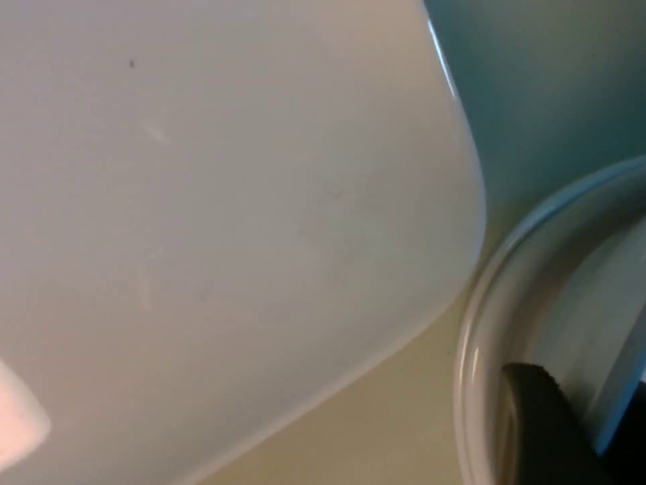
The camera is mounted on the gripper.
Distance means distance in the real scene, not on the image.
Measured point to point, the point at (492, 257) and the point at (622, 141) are 0.06 metres apart.
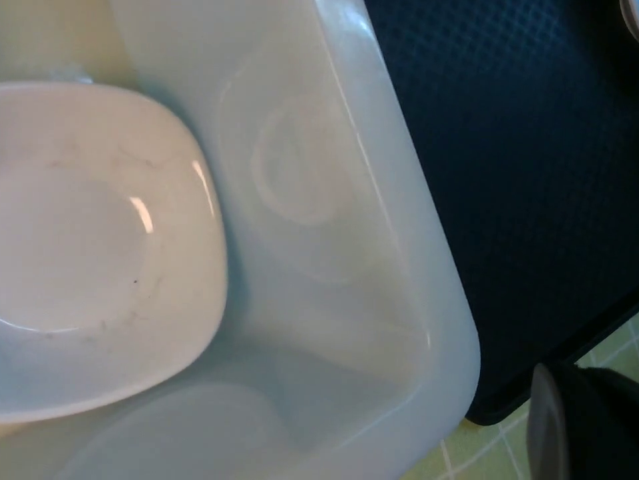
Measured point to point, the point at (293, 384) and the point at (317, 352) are 0.02 metres apart.
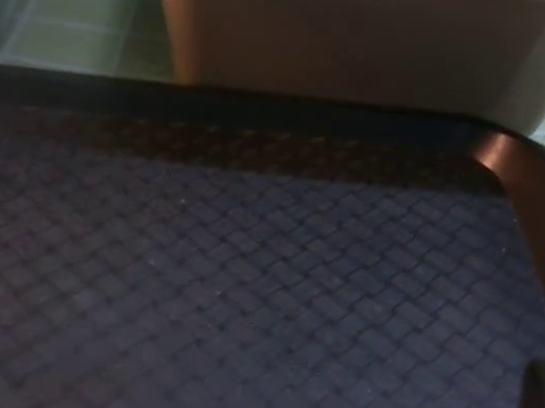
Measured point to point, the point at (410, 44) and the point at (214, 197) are 0.10 metres apart.
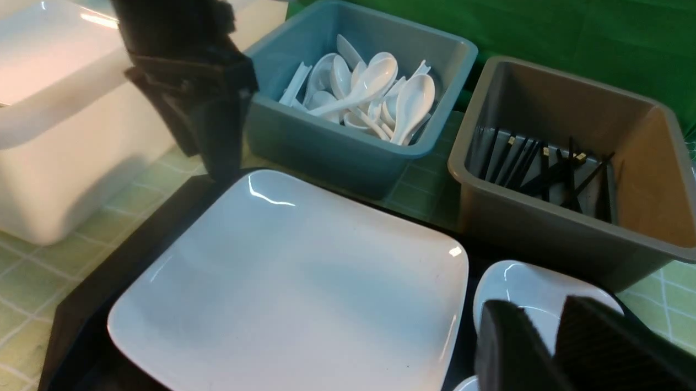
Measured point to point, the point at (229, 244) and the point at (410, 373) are 0.19 metres apart.
